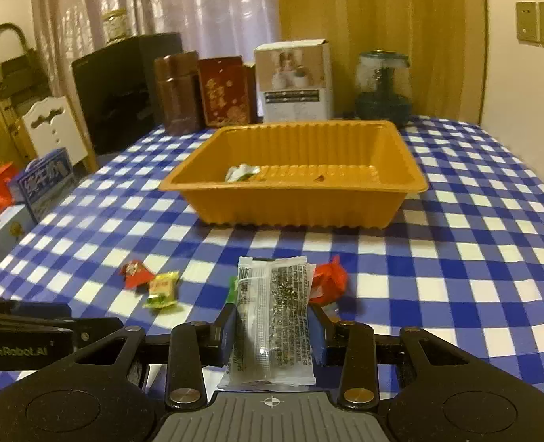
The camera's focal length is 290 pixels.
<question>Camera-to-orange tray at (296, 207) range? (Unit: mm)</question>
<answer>301 mm</answer>
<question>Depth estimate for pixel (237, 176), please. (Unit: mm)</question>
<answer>404 mm</answer>
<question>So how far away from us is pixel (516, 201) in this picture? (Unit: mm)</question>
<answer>326 mm</answer>
